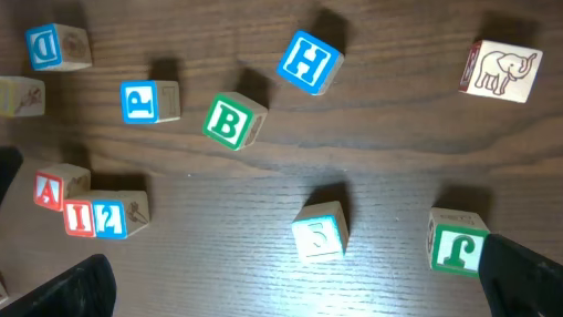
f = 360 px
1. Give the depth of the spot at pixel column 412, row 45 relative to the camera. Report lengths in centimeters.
That's 22.7 cm.
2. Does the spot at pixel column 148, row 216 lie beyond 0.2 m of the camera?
yes
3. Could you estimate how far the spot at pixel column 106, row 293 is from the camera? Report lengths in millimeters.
Approximately 93 mm.
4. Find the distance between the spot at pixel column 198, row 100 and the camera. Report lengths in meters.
Somewhere near 0.275 m.
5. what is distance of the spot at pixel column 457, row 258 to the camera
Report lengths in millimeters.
Looks like 214 mm.
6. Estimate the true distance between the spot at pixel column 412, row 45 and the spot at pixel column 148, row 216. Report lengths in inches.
Roughly 9.6 in in a straight line.
